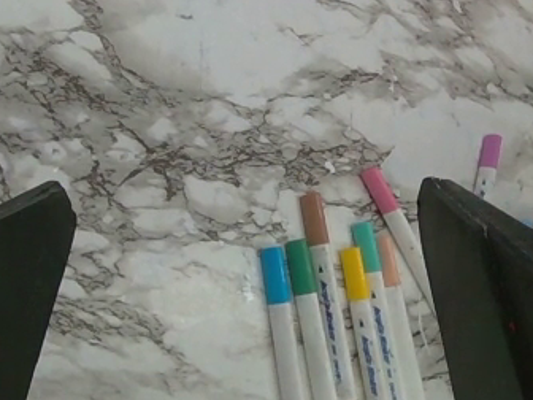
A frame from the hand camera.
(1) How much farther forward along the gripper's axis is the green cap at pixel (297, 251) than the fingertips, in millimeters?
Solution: 85
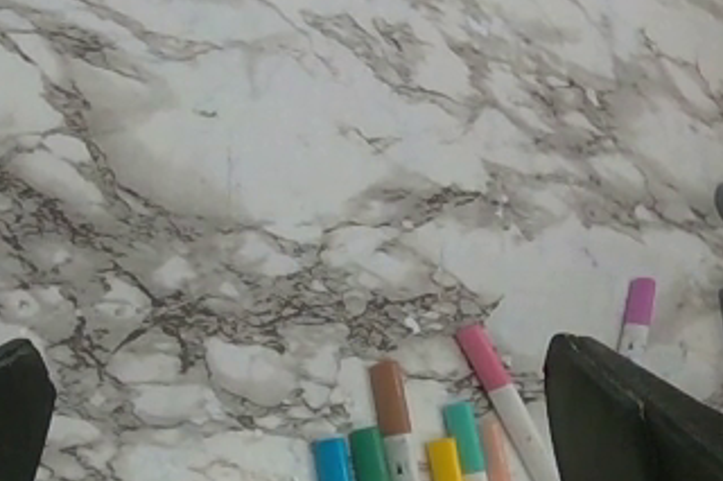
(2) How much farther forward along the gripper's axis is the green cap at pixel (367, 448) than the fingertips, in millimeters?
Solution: 83
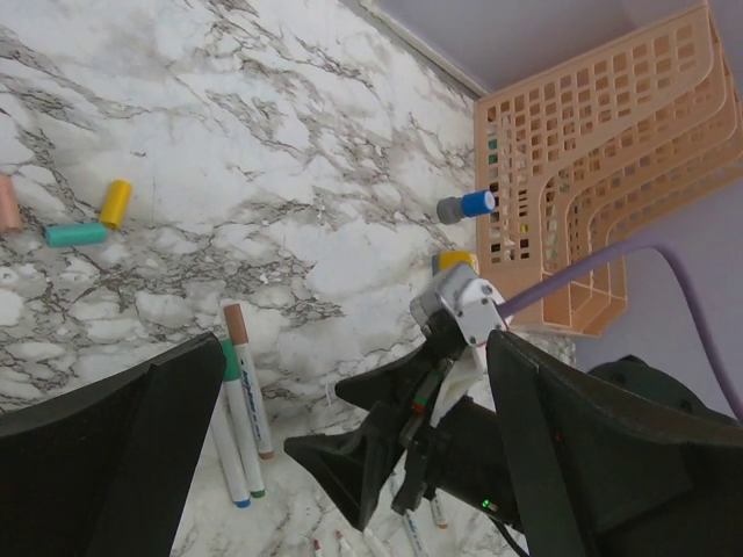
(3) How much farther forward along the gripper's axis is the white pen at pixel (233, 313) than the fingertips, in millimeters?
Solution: 124
